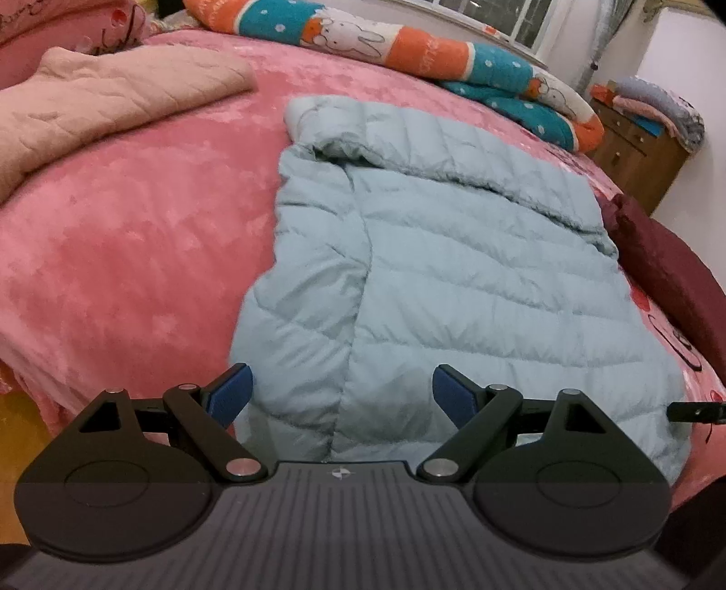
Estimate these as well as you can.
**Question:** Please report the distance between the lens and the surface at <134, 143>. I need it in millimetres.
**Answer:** ~261 mm

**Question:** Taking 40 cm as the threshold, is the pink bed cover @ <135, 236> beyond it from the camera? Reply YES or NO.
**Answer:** NO

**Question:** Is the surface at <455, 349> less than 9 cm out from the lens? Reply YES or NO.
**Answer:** NO

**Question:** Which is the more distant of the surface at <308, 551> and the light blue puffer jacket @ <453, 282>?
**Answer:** the light blue puffer jacket @ <453, 282>

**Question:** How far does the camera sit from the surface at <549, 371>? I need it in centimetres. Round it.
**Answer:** ~16 cm

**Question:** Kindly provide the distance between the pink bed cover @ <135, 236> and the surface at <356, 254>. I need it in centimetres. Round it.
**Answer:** ~15 cm

